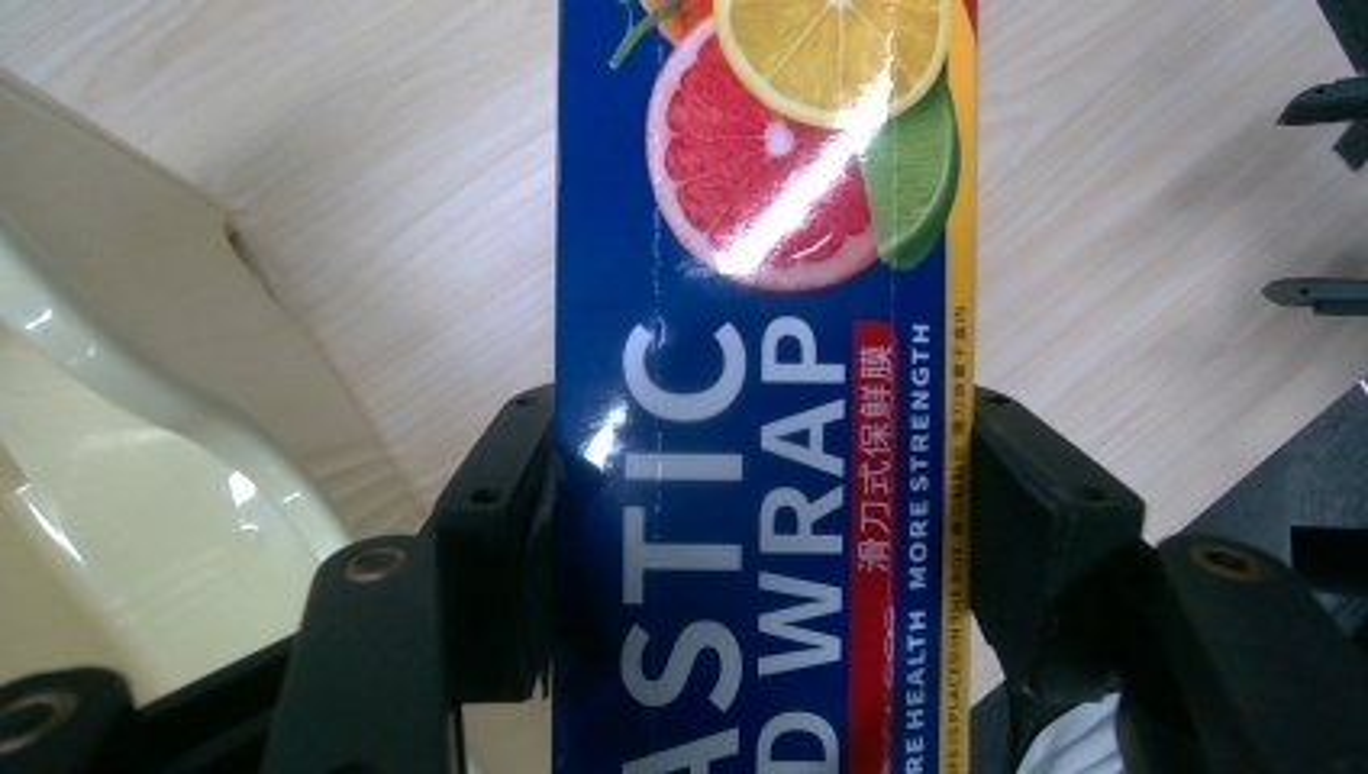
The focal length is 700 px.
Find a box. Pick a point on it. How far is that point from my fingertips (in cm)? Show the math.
Where the fingertips would meet: pixel (743, 433), depth ≈ 11.4 cm
Box: pixel (766, 201), depth ≈ 8.6 cm
Forward = object depth - fingertip depth = 8.6 - 11.4 = -2.8 cm
Right of the fingertips ≈ 0.0 cm
Down from the fingertips ≈ -3.0 cm
Total distance = sqrt(forward^2 + right^2 + down^2) = sqrt((-2.8)^2 + 0.0^2 + (-3.0)^2) = 4.1 cm
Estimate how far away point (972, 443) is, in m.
0.087
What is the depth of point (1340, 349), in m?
0.403
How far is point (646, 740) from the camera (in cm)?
8.5
